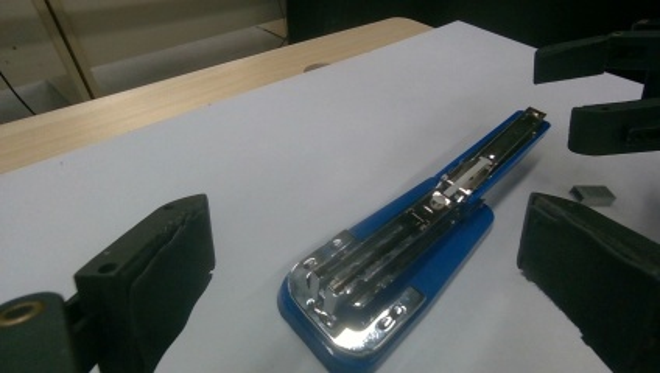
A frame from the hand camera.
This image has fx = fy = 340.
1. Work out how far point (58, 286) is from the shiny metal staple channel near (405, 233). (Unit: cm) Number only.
16.7
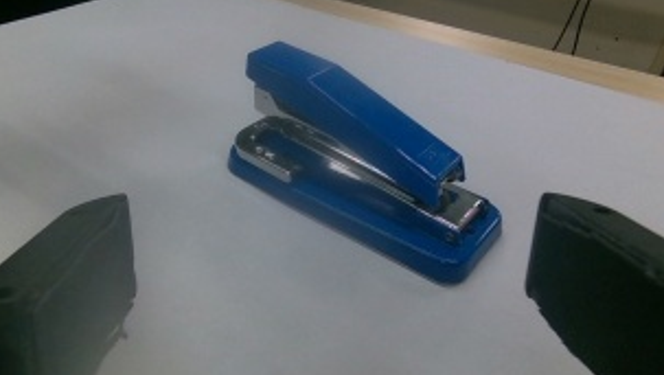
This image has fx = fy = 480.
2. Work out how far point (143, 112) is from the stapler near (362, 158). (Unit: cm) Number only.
15.9
